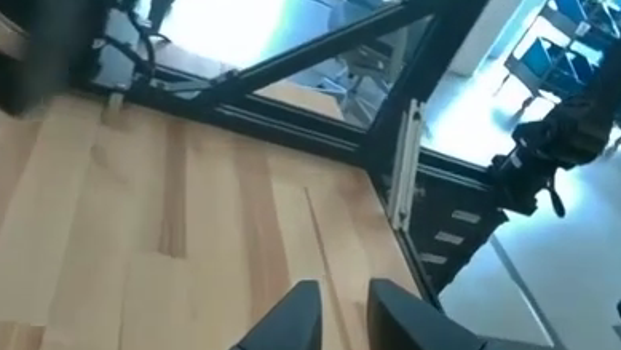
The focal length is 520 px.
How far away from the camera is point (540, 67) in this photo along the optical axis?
3.93 m

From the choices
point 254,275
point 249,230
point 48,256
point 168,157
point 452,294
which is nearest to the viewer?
point 48,256

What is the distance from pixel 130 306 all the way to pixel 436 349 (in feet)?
1.03

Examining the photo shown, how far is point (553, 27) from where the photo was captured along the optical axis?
13.200 feet

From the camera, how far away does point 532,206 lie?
0.74 metres

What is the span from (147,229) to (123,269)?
0.05 meters

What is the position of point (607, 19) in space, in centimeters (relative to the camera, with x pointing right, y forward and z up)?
(217.2, 387.4, 112.8)

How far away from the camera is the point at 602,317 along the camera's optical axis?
236.9 cm

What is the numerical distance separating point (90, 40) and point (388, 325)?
51.8 centimetres

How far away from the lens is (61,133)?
0.46 m

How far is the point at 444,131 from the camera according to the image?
315.4 centimetres

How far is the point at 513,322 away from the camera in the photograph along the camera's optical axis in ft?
6.70

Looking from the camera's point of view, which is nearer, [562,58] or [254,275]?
[254,275]

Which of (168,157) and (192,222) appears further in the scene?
(168,157)

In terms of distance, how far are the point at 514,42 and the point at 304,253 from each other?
415.1cm

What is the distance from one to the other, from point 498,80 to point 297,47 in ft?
13.12

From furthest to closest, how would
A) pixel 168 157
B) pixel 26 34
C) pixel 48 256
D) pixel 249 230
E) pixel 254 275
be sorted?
pixel 168 157 → pixel 249 230 → pixel 254 275 → pixel 48 256 → pixel 26 34

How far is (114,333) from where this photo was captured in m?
0.32

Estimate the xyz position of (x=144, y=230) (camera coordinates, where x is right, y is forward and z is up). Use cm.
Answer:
(-13.2, 40.8, -4.5)

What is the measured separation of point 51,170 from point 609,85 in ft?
1.99

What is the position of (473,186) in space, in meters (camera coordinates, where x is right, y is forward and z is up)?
(0.221, 0.707, -0.016)

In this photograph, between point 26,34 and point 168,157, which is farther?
point 168,157

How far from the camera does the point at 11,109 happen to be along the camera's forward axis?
0.529 feet
